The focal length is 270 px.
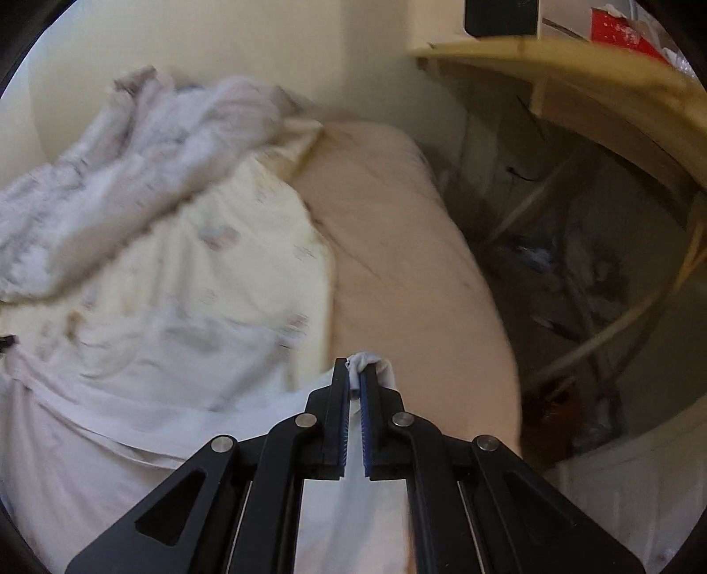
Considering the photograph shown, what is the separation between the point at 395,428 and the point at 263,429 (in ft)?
0.393

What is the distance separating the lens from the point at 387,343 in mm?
203

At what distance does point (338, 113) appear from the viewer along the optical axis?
0.642 metres

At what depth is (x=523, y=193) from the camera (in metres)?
0.743

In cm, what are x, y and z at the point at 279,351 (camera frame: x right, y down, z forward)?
(-5.8, 4.1, 19.7)

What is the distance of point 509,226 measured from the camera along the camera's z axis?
27.55 inches

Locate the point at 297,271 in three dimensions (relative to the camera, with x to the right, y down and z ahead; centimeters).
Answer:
(-5.4, -2.4, 24.4)

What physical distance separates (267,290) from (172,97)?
0.690 metres

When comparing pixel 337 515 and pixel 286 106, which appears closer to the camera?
pixel 337 515

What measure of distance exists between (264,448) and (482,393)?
0.168 m

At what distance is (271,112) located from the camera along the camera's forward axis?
392mm

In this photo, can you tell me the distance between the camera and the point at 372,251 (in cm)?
26.1

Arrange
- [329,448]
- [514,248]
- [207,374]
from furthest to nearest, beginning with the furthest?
[514,248] > [207,374] > [329,448]

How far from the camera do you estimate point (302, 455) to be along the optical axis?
6.5 cm

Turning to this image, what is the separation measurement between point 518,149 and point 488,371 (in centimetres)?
77.0

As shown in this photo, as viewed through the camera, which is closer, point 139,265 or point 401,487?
point 401,487

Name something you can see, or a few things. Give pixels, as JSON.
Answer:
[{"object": "wooden desk", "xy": [574, 66]}]

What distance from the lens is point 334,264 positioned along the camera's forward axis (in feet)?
0.812
